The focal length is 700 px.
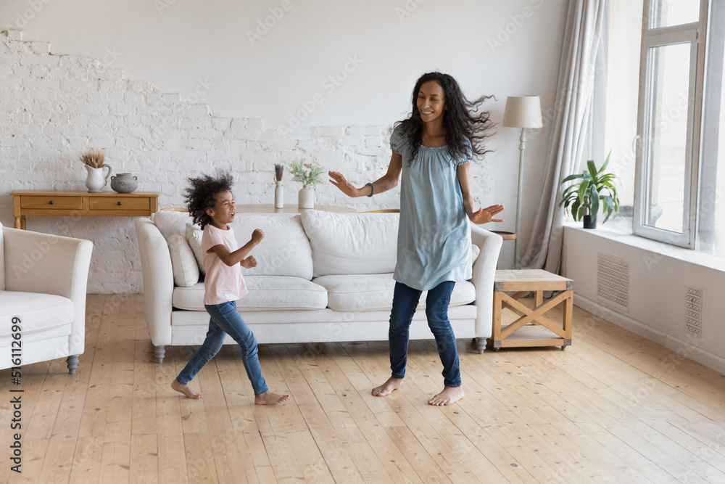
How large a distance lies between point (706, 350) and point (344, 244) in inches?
82.5

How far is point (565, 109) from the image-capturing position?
18.0 ft

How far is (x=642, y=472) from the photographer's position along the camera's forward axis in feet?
8.26

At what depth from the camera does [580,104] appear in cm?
541

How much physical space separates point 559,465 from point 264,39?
3.99m

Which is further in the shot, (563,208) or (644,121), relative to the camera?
(563,208)

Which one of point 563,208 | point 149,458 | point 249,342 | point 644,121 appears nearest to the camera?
point 149,458

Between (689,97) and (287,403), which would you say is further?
(689,97)

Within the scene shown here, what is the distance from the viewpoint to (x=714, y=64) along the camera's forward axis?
13.2ft

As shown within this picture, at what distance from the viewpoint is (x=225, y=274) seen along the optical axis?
2953 millimetres

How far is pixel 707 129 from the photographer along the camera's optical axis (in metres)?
4.07

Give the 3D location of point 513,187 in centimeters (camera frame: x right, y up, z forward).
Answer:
(127, 46, 590)

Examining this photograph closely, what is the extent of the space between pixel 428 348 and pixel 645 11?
2.67 metres

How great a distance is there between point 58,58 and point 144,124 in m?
0.75

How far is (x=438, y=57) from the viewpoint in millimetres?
5656

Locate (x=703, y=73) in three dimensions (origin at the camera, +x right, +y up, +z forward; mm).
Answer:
(1961, 967, 4047)

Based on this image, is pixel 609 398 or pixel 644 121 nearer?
pixel 609 398

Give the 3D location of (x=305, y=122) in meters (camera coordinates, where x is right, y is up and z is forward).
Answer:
(-0.45, 0.94, 5.54)

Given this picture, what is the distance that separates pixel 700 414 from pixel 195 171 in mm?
3857

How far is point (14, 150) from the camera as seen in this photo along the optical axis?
17.0ft

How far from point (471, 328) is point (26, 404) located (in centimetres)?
226

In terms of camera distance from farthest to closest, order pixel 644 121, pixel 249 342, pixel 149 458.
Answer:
pixel 644 121
pixel 249 342
pixel 149 458

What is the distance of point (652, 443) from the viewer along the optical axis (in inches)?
109
